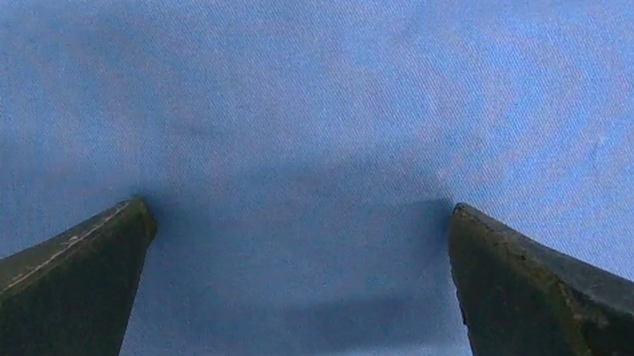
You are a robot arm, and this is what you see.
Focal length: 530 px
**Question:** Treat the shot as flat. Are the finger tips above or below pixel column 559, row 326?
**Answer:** Above

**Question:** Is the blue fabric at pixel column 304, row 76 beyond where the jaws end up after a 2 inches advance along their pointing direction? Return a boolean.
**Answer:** False

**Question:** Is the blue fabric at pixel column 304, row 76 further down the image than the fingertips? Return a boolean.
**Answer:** False

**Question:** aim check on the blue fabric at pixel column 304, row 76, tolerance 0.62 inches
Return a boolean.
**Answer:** False

